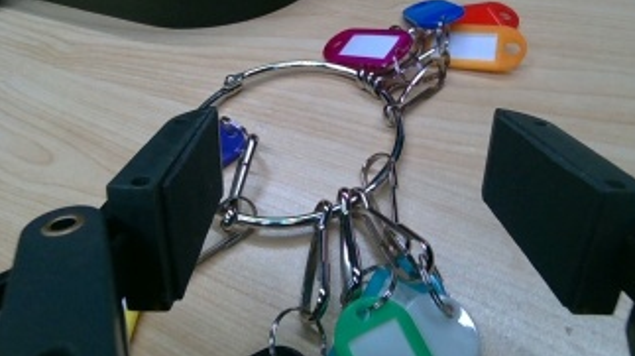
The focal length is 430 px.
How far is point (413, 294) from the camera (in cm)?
11.6
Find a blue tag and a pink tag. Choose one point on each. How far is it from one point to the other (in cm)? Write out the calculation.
Blue tag: at (433, 12), depth ≈ 20.2 cm
Pink tag: at (362, 48), depth ≈ 19.2 cm
Offset in the image plane ≈ 3.9 cm
Depth offset = 20.2 − 19.2 = 1.0 cm
Straight-line distance = √(offset in the image plane² + depth offset²) = √(3.9² + 1.0²) = 4.0 cm
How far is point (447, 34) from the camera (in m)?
0.192
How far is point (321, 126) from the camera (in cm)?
17.5
